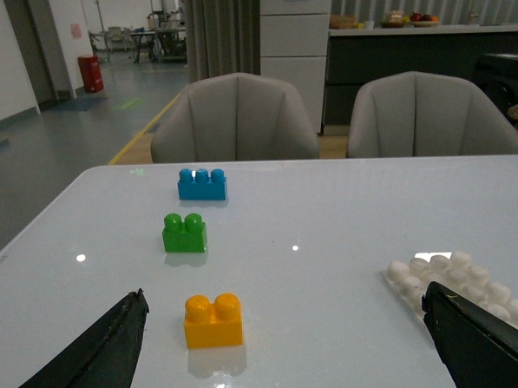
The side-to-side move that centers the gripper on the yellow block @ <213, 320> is 4 cm to the left.
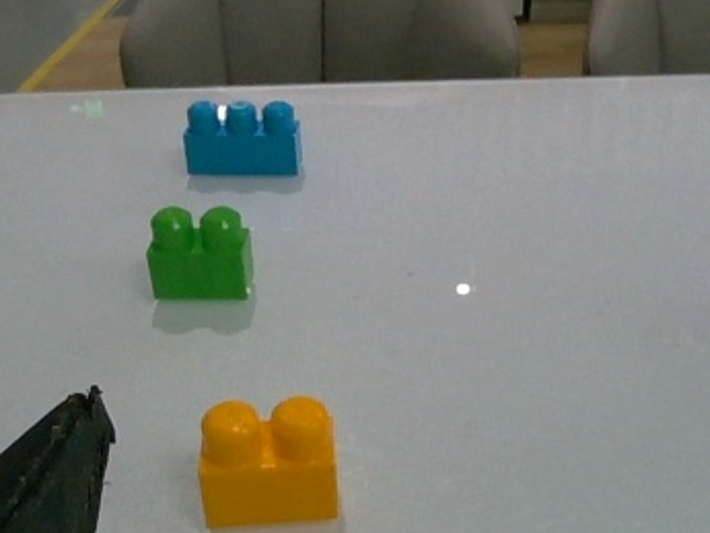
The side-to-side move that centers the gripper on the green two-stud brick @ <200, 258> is 10 cm to the left.
